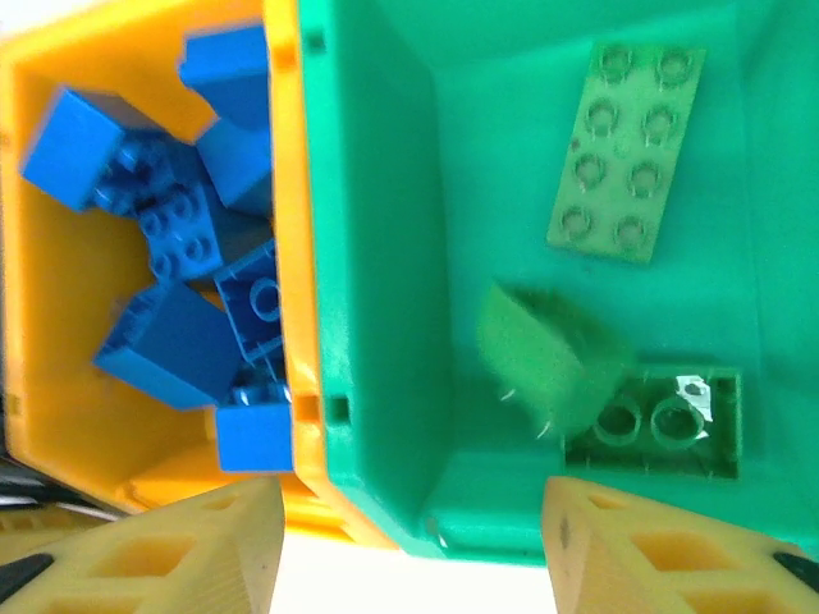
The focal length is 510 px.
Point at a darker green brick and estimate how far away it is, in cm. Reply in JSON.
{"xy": [666, 430], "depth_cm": 14.4}
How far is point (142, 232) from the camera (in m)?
0.204
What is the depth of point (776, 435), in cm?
14.0
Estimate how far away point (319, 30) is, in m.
0.122
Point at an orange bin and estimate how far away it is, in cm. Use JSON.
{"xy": [39, 320], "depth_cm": 16.9}
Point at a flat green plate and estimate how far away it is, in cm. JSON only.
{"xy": [628, 152], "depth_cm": 14.8}
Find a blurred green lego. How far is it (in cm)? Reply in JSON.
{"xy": [550, 358], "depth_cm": 14.1}
